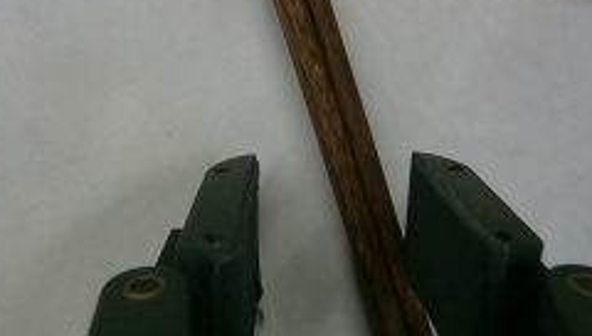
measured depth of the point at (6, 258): 109 mm
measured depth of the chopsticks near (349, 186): 117 mm
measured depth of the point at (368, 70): 129 mm
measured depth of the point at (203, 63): 123 mm
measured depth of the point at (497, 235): 72 mm
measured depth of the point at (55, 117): 116 mm
